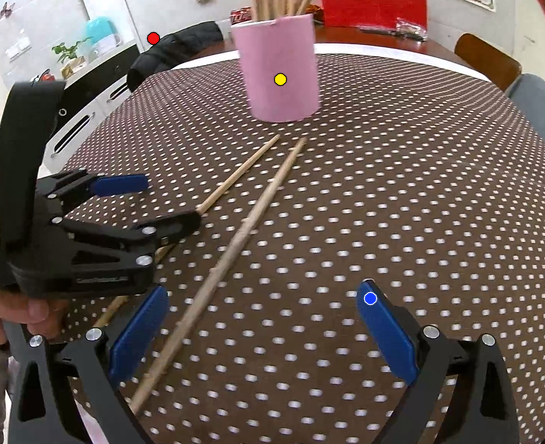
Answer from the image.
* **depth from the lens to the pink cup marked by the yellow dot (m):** 0.198
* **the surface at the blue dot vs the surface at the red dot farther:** surface at the red dot
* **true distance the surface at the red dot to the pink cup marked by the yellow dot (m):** 1.382
